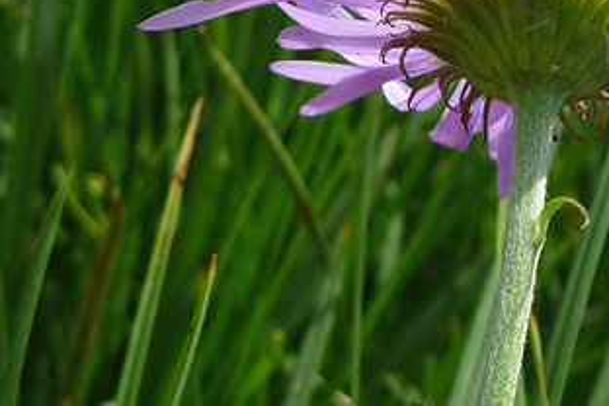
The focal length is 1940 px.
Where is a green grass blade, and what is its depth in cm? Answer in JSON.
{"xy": [272, 145], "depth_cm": 13.9}
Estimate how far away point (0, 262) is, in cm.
15.5
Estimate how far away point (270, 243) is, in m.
0.162
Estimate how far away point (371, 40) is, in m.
0.118
